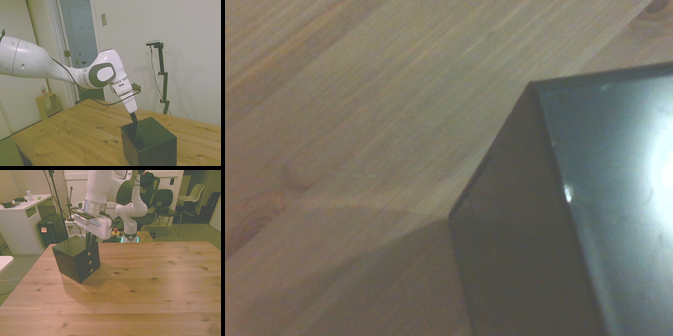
front-most of the cabinet at (x=658, y=234), the point at (x=671, y=40): cabinet at (x=658, y=234)
depth reading for the point at (x=656, y=37) (centimeters): 35
the point at (x=252, y=224) depth (centimeters): 30
closest to lens, the point at (x=514, y=264) or the point at (x=530, y=104): point at (x=530, y=104)
distance the point at (x=530, y=104) to the cabinet at (x=658, y=234) (centimeters): 4
range to the point at (x=293, y=103) (centimeters): 32
measured depth of the point at (x=578, y=281) (centimeters): 15
